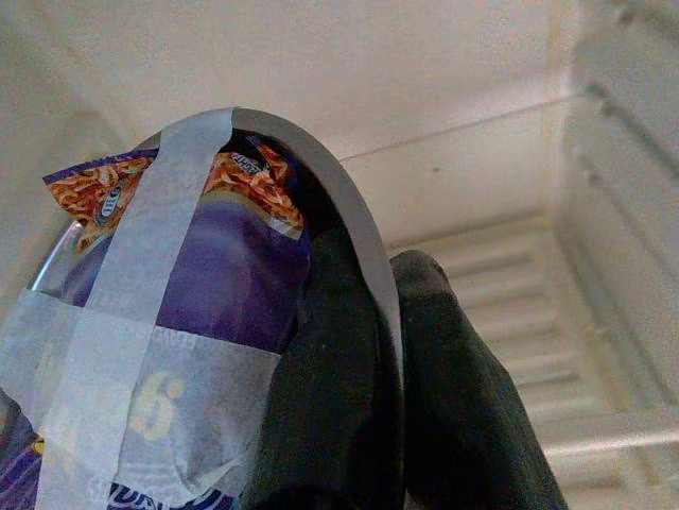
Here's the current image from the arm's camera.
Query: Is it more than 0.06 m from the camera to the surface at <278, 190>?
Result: yes
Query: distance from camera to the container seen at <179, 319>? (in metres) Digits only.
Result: 0.084
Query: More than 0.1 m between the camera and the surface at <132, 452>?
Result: no
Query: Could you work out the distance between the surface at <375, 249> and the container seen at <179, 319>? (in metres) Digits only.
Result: 0.040
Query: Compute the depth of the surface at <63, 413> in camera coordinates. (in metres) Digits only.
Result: 0.086
